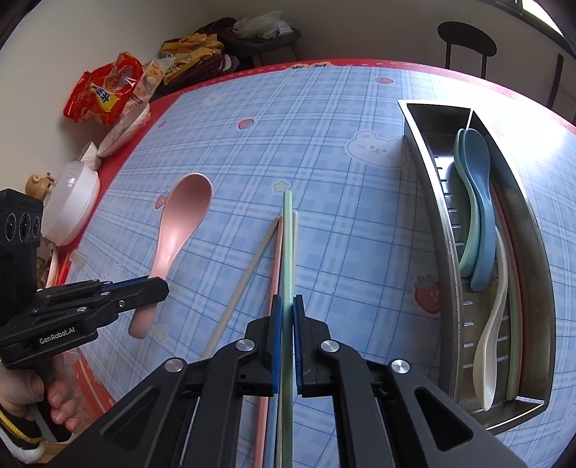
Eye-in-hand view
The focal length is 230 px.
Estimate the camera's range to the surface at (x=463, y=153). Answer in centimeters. 14.9
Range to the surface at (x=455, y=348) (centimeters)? 8.8
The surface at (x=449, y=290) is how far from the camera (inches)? 4.2
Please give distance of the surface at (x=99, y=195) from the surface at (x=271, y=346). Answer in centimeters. 53.3
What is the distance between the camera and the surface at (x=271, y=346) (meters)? 0.079
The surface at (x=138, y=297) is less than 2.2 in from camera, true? No.
